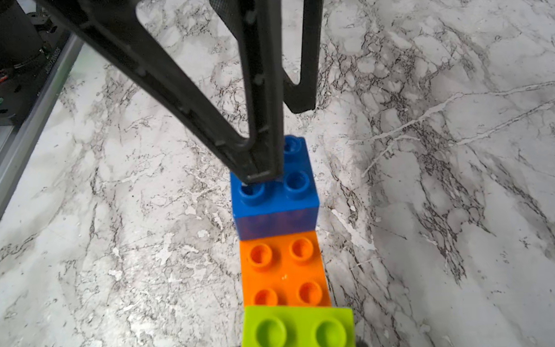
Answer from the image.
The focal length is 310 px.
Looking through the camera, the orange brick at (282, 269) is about 11.4 centimeters away.
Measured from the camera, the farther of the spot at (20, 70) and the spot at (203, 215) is the spot at (20, 70).
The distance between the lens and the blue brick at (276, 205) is 11.2 centimeters.
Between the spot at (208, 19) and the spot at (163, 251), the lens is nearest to the spot at (163, 251).
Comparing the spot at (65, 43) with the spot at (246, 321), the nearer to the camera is the spot at (246, 321).
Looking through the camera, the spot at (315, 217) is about 11.5 centimeters away.
